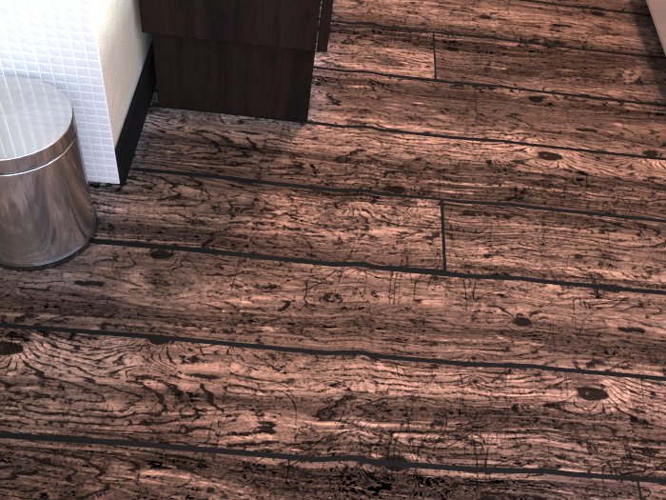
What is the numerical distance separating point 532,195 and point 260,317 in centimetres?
66

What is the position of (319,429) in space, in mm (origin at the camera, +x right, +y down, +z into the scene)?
(-22, 289, 1371)

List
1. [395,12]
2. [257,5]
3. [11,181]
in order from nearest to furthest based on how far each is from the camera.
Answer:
[11,181], [257,5], [395,12]

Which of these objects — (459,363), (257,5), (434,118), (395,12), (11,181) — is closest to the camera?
(11,181)

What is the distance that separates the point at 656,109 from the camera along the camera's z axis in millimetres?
2017

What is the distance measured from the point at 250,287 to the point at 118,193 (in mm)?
343

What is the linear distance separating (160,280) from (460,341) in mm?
549

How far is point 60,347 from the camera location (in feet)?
4.67

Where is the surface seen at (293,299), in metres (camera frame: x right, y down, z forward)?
(-0.07, 0.09, 1.53)

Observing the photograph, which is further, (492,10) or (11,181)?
(492,10)

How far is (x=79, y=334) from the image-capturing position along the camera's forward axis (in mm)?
1443

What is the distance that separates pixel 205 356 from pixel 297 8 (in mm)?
676

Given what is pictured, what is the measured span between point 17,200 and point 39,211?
48 mm

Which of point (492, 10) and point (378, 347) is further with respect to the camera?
point (492, 10)

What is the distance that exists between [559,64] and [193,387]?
1.27 meters

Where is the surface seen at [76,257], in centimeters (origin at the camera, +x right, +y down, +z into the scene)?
(-46, 1, 155)

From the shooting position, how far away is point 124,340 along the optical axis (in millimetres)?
1443

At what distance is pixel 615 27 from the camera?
225 centimetres

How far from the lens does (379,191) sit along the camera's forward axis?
1.73m

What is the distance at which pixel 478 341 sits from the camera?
1.51 meters

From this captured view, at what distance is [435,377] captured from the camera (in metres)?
1.45

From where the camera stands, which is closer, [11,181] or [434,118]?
[11,181]

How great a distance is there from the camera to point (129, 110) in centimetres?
168
